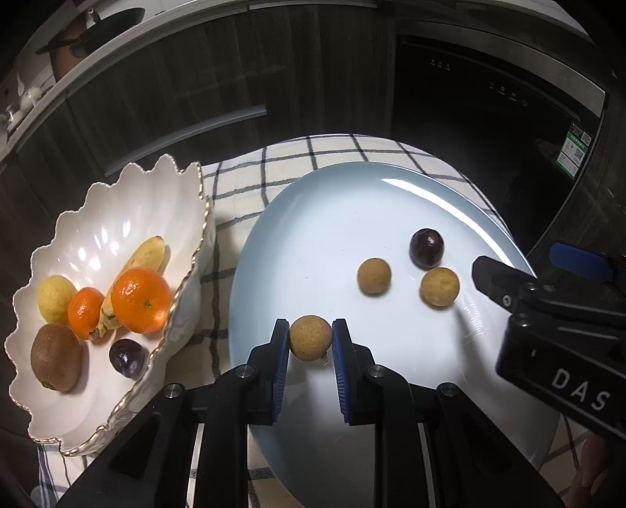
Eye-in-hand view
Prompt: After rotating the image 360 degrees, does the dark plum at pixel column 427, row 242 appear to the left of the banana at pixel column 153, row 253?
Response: No

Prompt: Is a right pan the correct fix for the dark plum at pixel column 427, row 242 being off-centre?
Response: Yes

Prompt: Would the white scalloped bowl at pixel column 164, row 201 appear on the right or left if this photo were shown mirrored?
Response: Right

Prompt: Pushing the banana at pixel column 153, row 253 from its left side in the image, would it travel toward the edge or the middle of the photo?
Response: The middle

